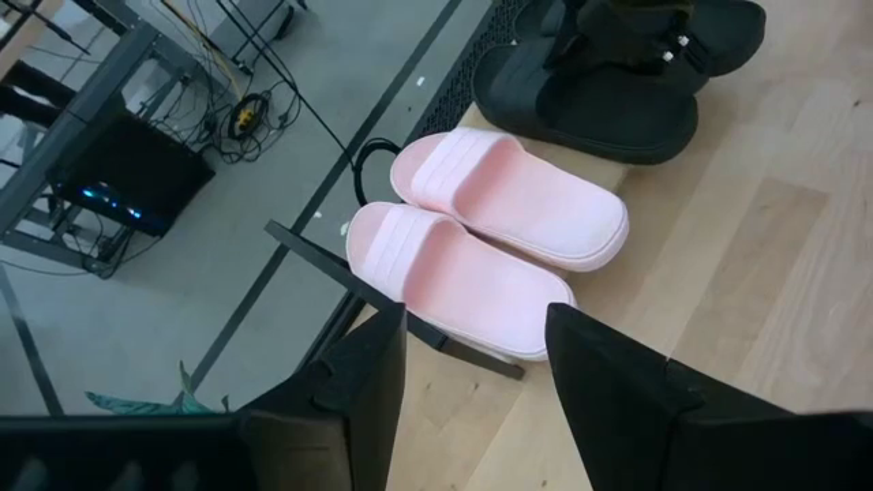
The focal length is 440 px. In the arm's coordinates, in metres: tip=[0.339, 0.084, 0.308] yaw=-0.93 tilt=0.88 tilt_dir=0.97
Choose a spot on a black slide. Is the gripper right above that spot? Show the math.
Black slide: at (602, 111)
Going straight down, the gripper lands at: (592, 429)
Gap right in the image ≈ 0.057 m
Gap up in the image ≈ 0.268 m
Image right, in the arm's axes = (cos(yaw), sin(yaw)) = (cos(-0.93), sin(-0.93)) = (0.598, -0.802)
Image up, in the arm's axes = (-sin(yaw), cos(yaw)) = (0.802, 0.598)
Move = gap right × image right + gap up × image up = 0.057 × (0.598, -0.802) + 0.268 × (0.802, 0.598) = (0.249, 0.115) m
Target = tip + move = (0.339, 0.084) + (0.249, 0.115) = (0.588, 0.199) m
Length of the move = √(0.249² + 0.115²) = 0.274 m
Lined up (within 0.02 m)? 0.274 ≥ 0.02, so no
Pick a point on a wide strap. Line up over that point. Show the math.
Wide strap: at (468, 143)
Going straight down, the gripper lands at: (592, 429)
Gap right in the image ≈ -0.069 m
Gap up in the image ≈ 0.251 m
Image right, in the arm's axes = (cos(yaw), sin(yaw)) = (cos(-0.93), sin(-0.93)) = (0.598, -0.802)
Image up, in the arm's axes = (-sin(yaw), cos(yaw)) = (0.802, 0.598)
Move = gap right × image right + gap up × image up = -0.069 × (0.598, -0.802) + 0.251 × (0.802, 0.598) = (0.160, 0.205) m
Target = tip + move = (0.339, 0.084) + (0.160, 0.205) = (0.499, 0.289) m
Length of the move = √(0.160² + 0.205²) = 0.260 m
Lined up already (within 0.02 m)? 0.260 ≥ 0.02, so no
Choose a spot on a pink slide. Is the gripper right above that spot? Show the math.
Pink slide: at (465, 172)
Going straight down, the gripper lands at: (592, 429)
Gap right in the image ≈ -0.071 m
Gap up in the image ≈ 0.213 m
Image right, in the arm's axes = (cos(yaw), sin(yaw)) = (cos(-0.93), sin(-0.93)) = (0.598, -0.802)
Image up, in the arm's axes = (-sin(yaw), cos(yaw)) = (0.802, 0.598)
Move = gap right × image right + gap up × image up = -0.071 × (0.598, -0.802) + 0.213 × (0.802, 0.598) = (0.128, 0.184) m
Target = tip + move = (0.339, 0.084) + (0.128, 0.184) = (0.467, 0.268) m
Length of the move = √(0.128² + 0.184²) = 0.224 m
Lined up (within 0.02 m)? 0.224 ≥ 0.02, so no
